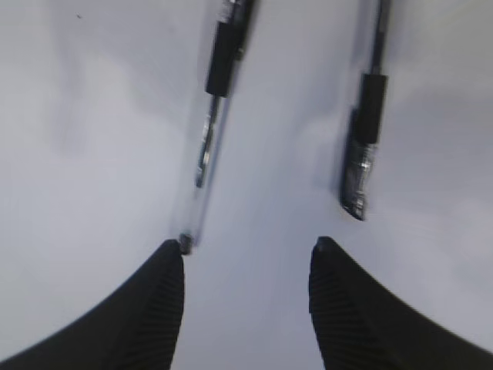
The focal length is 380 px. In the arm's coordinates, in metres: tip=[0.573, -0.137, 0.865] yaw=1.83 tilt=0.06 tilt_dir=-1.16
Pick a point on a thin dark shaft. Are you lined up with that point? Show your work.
Thin dark shaft: at (379, 38)
Spot straight below the gripper: (249, 163)
Error right in the picture: about 0.053 m
Error up in the picture: about 0.057 m
Picture right, in the arm's axes = (cos(yaw), sin(yaw)) = (cos(1.83), sin(1.83)) = (-0.256, 0.967)
Picture up, in the arm's axes = (-sin(yaw), cos(yaw)) = (-0.967, -0.256)
Move = error right * picture right + error up * picture up = 0.053 * (-0.256, 0.967) + 0.057 * (-0.967, -0.256) = (-0.069, 0.037) m
New position = tip + move = (0.573, -0.137) + (-0.069, 0.037) = (0.504, -0.100) m
Length of the move = sqrt((-0.069)^2 + 0.037^2) = 0.078 m
Lined up (within 0.02 m)? 0.078 >= 0.02, so no
